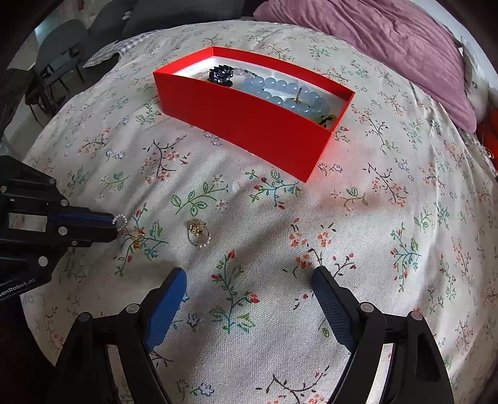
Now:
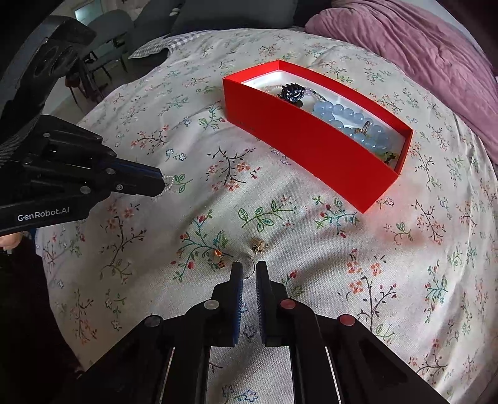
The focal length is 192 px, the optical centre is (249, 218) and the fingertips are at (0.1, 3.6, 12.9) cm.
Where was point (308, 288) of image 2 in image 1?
[247, 267]
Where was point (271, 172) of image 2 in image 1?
[200, 155]
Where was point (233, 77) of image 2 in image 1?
[164, 70]
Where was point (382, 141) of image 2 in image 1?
[318, 105]
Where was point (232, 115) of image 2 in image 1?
[166, 106]
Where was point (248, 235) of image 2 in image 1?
[182, 221]
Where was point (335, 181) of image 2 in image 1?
[271, 154]
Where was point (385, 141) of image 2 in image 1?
[320, 105]
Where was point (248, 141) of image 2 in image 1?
[179, 129]
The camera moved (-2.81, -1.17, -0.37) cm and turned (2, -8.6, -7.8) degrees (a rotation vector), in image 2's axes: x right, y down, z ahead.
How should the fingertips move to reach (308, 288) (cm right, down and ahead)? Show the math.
In image 1: (247, 267)
Lens distortion: too large to triangulate
Depth by eye ≈ 12.2 cm
Right of the camera ≈ 4.0 cm
Down from the camera ≈ 4.8 cm
Offset = (right, down, depth) − fingertips = (4.0, 4.8, 12.2) − (0.1, 3.6, 12.9) = (3.9, 1.2, -0.7) cm
Between the fingers? maybe
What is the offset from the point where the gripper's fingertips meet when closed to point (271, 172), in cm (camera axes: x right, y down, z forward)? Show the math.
In image 1: (200, 155)
Lens distortion: small
Corrected for the turn = (200, 155) rotated by (-2, 8.6, 7.8) degrees = (238, 160)
Disparity in x = 238 − 271 = -33 px
Pixels from centre = 238 − 249 = -11 px
Depth = (focal length × move right − pixels from centre × move ahead) ÷ disparity = (192 × (-2.81) − (-11) × (-0.37)) ÷ (-33) = (-539.52 − 4.07) ÷ (-33) = -543.59 ÷ (-33) = 16.5 cm
Right of the camera = (x − centre x) × depth ÷ focal length = (271 − 249) × 16.5 ÷ 192 = 1.9 cm
Down from the camera = (y − centre y) × depth ÷ focal length = (172 − 218) × 16.5 ÷ 192 = -4.0 cm
Offset = (right, down, depth) − fingertips = (1.9, -4.0, 16.5) − (0.1, 3.6, 12.9) = (1.8, -7.6, 3.6) cm
Between the fingers? no
